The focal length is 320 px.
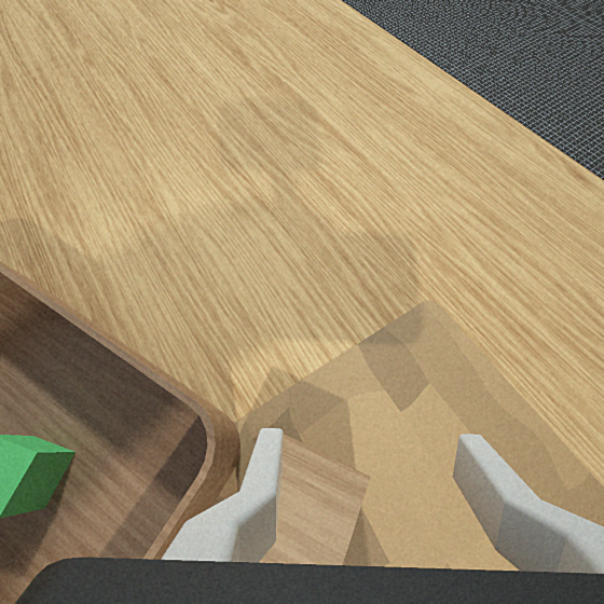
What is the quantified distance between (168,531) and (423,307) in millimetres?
238

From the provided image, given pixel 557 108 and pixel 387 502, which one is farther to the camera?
pixel 557 108

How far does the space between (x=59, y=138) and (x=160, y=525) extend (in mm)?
430

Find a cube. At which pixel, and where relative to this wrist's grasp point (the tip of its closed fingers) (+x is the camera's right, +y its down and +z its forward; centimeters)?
(315, 507), offset (-1.7, 5.5, 5.6)

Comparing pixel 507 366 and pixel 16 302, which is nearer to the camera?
pixel 507 366

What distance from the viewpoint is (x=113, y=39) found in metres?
0.47

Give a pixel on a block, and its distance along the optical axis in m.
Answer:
(29, 472), 0.201 m

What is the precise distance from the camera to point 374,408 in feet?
0.81

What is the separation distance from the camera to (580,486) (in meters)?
0.22

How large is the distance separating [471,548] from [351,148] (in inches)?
14.81

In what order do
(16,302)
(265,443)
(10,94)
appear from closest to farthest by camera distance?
(265,443) → (16,302) → (10,94)

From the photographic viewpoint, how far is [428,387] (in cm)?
25.3

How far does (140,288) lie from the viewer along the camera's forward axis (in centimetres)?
29.6

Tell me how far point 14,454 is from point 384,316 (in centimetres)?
27.8

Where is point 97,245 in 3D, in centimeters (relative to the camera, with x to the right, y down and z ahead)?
(-20.2, -5.6, 31.7)

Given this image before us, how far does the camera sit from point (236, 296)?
29.1 cm

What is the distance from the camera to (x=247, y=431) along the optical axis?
24.2cm

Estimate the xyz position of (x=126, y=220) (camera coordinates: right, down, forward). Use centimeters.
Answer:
(-18.0, -8.4, 33.0)

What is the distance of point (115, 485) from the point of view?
0.23 m
